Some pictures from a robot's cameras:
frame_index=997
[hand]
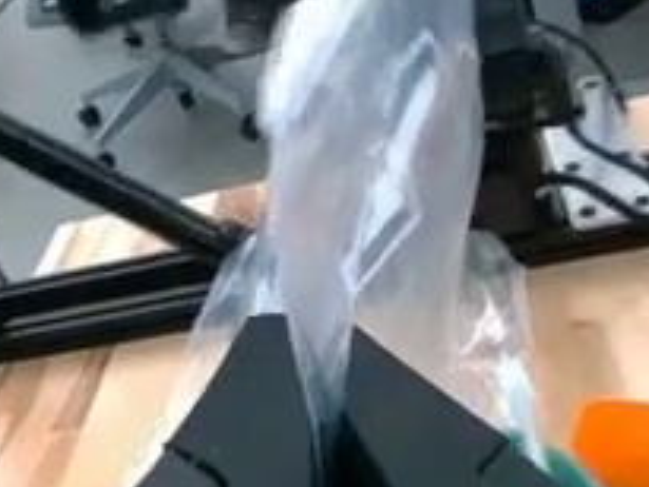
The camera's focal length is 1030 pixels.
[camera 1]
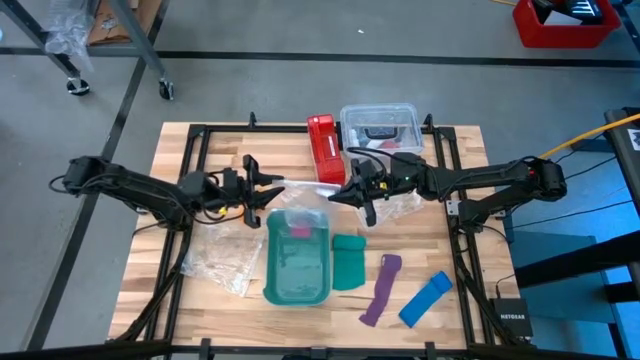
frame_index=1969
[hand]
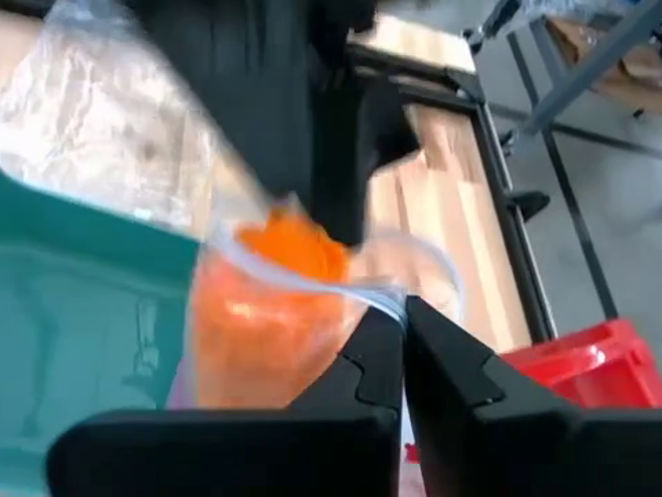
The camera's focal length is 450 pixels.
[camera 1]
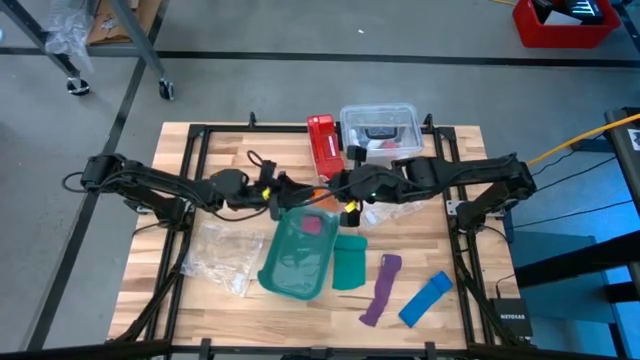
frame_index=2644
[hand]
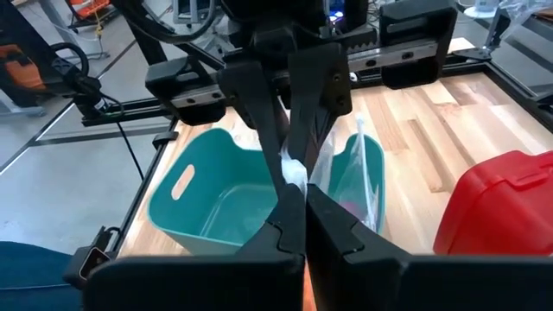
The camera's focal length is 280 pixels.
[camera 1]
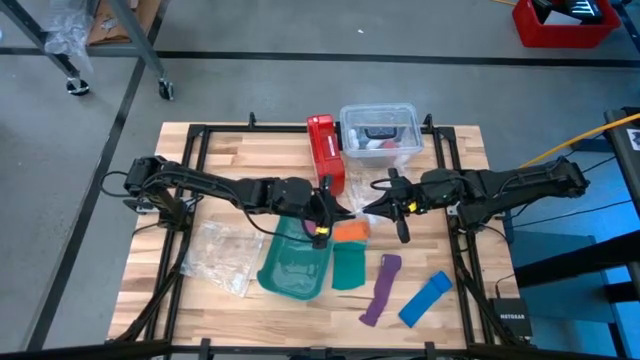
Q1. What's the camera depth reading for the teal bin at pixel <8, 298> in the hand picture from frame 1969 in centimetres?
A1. 35.7 centimetres

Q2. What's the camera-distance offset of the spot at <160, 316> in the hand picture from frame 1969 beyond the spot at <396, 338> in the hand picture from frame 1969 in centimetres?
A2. 30.9 centimetres

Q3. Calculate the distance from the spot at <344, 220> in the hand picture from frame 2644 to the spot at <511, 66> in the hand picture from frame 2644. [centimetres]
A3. 249.1 centimetres

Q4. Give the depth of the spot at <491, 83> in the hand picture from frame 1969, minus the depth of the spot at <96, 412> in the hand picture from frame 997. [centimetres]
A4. 147.5 centimetres

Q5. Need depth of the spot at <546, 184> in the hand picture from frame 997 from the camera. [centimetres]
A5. 61.6 centimetres

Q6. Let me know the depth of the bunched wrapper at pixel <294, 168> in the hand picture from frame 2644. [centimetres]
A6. 13.0 centimetres

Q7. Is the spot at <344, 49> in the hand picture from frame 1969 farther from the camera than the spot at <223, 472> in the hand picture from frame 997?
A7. yes

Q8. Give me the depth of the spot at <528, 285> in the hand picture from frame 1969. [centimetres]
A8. 53.5 centimetres

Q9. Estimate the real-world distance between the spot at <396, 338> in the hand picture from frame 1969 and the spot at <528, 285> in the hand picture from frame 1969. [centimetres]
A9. 51.2 centimetres

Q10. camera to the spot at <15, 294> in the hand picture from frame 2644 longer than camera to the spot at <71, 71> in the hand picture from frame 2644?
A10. no

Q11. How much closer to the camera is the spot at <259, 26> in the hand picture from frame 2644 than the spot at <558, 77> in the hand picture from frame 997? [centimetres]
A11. 43.2 centimetres

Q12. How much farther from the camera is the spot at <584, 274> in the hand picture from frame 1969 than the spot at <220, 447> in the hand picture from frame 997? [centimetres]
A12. 155.6 centimetres

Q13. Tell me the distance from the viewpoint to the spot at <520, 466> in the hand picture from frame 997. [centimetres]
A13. 7.3 centimetres

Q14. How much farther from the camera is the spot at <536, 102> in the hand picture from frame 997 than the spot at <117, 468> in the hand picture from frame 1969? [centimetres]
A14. 55.4 centimetres

